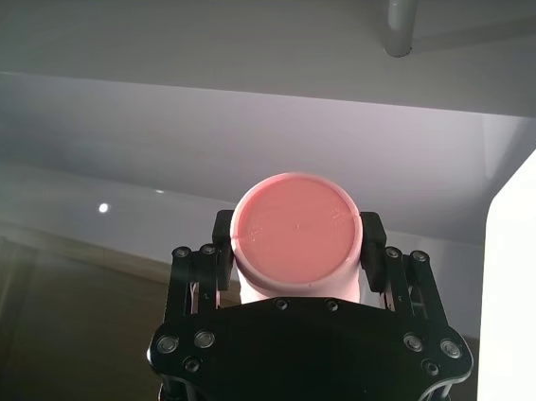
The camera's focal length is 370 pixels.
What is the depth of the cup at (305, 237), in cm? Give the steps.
Physical size: about 5.3 cm
Edge pixels: (230, 237), (362, 237)
Apparent size = 362 - 230 = 132 px
Depth = focal length * physical size / apparent size = 370 * 5.3 / 132 = 14.9 cm
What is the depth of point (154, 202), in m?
1.22
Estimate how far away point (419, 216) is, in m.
0.93
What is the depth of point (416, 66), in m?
0.69
